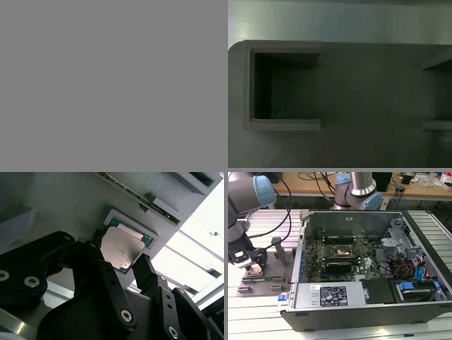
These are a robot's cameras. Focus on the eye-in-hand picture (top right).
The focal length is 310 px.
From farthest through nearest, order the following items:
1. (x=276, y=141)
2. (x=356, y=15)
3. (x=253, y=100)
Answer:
1. (x=356, y=15)
2. (x=276, y=141)
3. (x=253, y=100)

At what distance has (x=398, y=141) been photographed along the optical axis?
17.2 centimetres

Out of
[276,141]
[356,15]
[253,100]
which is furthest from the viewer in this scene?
[356,15]

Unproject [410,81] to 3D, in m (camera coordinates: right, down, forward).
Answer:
(0.038, -0.001, 0.176)

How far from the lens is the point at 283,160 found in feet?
0.525

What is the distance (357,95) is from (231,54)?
72 millimetres

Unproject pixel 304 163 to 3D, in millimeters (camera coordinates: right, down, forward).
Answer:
(-19, 42, 162)

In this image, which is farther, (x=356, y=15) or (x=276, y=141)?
(x=356, y=15)

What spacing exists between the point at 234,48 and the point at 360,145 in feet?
0.284

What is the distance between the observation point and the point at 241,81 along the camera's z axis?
0.161 metres

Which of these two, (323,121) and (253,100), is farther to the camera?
(323,121)

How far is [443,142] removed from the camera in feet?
0.580

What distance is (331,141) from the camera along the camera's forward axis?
16.6 cm

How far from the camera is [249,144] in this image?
0.517ft

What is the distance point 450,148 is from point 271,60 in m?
0.109

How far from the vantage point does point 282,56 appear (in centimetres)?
13.8

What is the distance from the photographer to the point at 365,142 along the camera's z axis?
16.9 cm

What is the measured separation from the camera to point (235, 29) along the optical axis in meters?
0.169

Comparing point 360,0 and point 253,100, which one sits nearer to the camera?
point 253,100

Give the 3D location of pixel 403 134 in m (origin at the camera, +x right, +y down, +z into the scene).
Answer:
(0.034, 0.028, 0.173)

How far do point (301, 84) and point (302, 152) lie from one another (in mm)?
36

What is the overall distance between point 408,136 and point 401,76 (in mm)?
33
